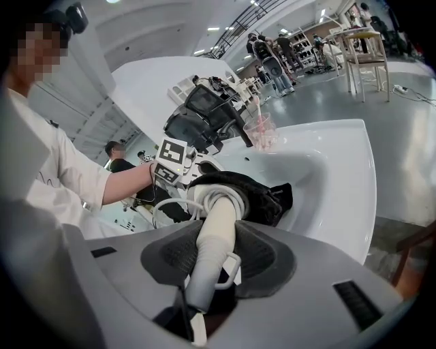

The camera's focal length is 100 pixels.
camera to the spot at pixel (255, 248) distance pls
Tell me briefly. I'd say 7.1 centimetres.
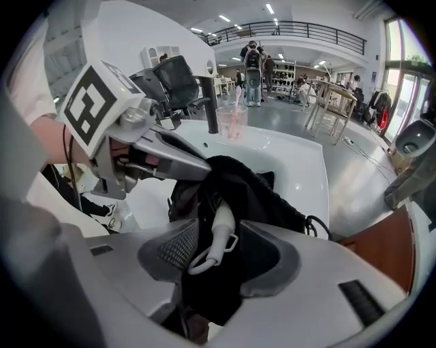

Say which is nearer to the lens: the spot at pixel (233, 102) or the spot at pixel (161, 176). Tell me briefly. It's the spot at pixel (161, 176).
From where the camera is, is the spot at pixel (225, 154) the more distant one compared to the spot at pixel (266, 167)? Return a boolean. true
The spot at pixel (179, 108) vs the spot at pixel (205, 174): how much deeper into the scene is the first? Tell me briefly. Depth difference is 104.9 centimetres.
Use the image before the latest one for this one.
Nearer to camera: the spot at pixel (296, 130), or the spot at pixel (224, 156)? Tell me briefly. The spot at pixel (296, 130), I think.
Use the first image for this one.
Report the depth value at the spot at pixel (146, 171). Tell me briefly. The camera is 25.8 centimetres from the spot at pixel (146, 171).
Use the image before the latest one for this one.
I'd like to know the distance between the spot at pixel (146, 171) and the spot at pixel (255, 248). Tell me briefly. Somewhere around 30.9 centimetres.
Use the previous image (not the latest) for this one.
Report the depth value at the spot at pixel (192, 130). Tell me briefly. The depth is 154.3 centimetres.
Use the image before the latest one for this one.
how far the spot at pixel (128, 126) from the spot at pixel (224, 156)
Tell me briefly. Somewhere around 465.7 centimetres.
